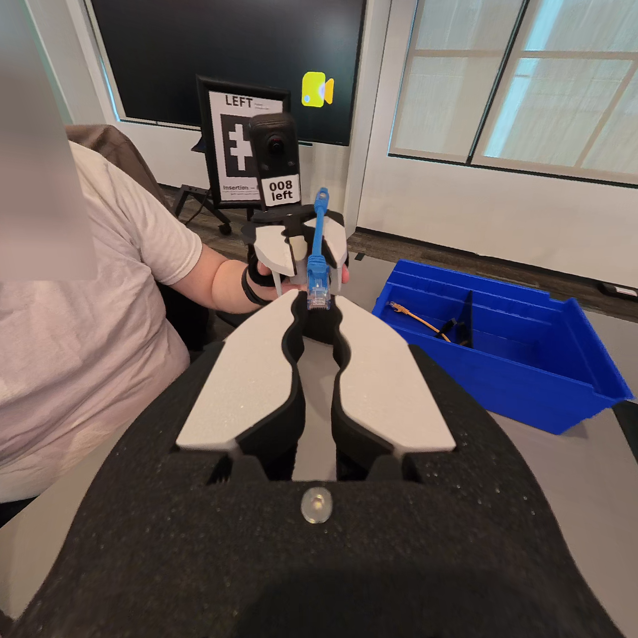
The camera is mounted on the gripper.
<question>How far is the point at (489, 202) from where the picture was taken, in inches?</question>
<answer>92.9 in.</answer>
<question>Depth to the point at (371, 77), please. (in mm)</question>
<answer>2093 mm.</answer>
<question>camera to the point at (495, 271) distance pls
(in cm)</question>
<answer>243.2 cm.</answer>
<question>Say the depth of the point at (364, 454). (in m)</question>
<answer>0.069 m.</answer>
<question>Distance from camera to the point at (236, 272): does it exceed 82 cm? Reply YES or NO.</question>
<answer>NO.</answer>
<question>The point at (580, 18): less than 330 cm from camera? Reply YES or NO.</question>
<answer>YES.</answer>
